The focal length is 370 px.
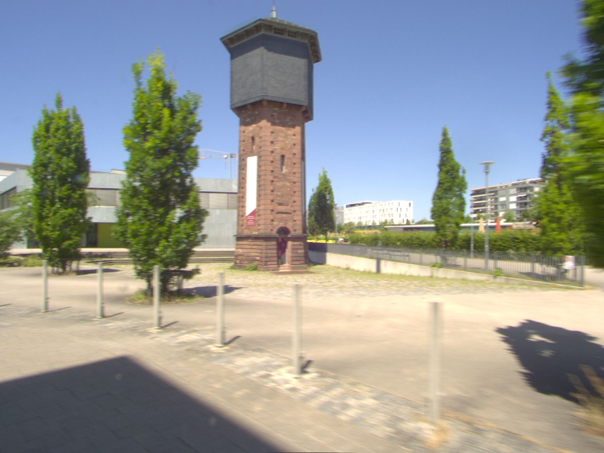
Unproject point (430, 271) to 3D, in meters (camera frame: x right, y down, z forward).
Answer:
(6.43, 2.17, 18.44)

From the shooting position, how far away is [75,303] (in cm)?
821

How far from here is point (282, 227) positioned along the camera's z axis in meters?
28.1

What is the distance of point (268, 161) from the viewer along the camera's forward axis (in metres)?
27.8

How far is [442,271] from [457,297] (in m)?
8.30

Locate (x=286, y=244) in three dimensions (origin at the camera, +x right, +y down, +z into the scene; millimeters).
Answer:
(-1175, 1372, 28847)

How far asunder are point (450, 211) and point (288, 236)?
12842 mm

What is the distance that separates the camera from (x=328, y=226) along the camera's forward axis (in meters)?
38.6

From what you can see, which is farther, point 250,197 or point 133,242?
point 250,197

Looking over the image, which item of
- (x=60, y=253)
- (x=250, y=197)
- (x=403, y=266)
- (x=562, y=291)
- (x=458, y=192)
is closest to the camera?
(x=562, y=291)

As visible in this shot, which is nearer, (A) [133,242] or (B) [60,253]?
(A) [133,242]

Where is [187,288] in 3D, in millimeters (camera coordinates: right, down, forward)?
(-3284, 1736, 10713)

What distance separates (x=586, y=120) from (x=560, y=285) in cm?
1097

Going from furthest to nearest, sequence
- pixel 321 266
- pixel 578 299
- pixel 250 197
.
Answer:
1. pixel 321 266
2. pixel 250 197
3. pixel 578 299

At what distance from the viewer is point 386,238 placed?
171ft

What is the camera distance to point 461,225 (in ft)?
61.6

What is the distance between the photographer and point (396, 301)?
8907mm

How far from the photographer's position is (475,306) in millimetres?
8386

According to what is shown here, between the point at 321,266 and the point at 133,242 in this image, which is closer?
the point at 133,242

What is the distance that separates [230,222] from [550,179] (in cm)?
3753

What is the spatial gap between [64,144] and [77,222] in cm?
296

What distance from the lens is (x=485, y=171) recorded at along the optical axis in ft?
54.0

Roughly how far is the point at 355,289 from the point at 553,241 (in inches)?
287
